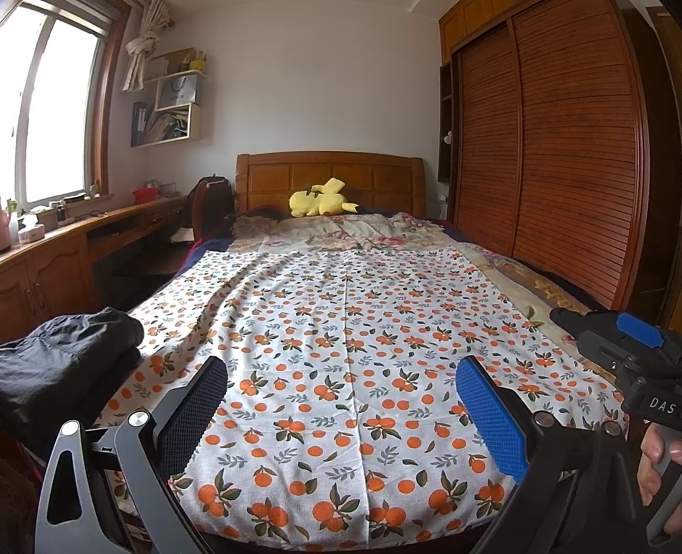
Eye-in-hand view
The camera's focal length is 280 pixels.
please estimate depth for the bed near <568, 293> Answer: 2.5 feet
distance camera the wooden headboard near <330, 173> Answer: 6.8 feet
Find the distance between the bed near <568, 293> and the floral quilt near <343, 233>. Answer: 4.1 feet
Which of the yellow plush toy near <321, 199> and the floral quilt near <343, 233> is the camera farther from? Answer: the yellow plush toy
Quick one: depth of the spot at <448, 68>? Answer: 5.8 feet
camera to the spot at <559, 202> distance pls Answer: 2.9 feet
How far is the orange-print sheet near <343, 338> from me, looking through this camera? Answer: 2.1 feet
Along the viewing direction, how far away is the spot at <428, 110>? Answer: 6.7 feet
